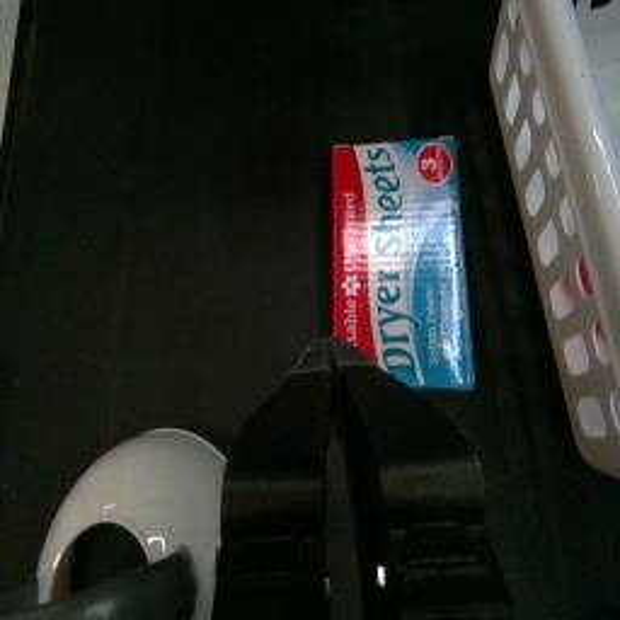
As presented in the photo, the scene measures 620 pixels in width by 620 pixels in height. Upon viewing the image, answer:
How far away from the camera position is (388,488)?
73mm

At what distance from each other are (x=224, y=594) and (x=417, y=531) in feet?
0.118

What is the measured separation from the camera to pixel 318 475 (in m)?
0.073

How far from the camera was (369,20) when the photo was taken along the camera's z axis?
242mm

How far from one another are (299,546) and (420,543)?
0.89 inches

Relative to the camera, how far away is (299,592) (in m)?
0.066

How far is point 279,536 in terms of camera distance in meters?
0.071

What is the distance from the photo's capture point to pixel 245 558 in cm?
7.0

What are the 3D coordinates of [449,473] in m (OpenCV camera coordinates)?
(0.026, 0.023, 0.072)

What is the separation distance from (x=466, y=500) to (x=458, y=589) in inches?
0.46

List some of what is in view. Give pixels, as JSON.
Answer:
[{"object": "kettle", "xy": [136, 509]}]

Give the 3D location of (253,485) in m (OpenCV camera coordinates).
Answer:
(-0.011, 0.025, 0.072)

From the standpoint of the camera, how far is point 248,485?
0.072m

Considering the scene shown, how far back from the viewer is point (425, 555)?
2.71 inches
